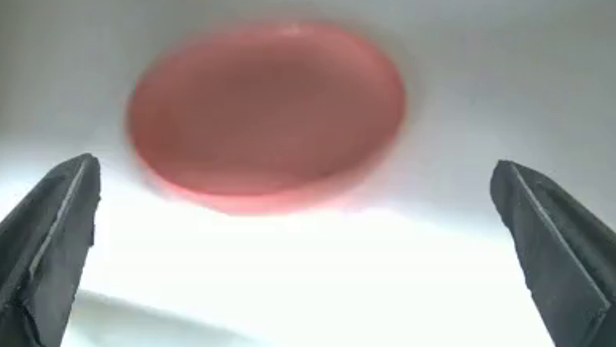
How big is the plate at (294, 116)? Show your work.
Real size ≈ 18.9 cm
Endpoints: (126, 116), (403, 116)
Size in pixels = 403 − 126 = 277 px
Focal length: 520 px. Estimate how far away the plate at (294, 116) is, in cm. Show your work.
Depth = focal length × real size / size in pixels = 520 × 18.9 / 277 = 35.5 cm
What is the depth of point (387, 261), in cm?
29.6
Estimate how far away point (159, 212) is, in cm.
33.2
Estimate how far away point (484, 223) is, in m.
0.304
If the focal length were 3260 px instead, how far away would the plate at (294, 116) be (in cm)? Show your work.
Depth = focal length × real size / size in pixels = 3260 × 18.9 / 277 = 222.4 cm
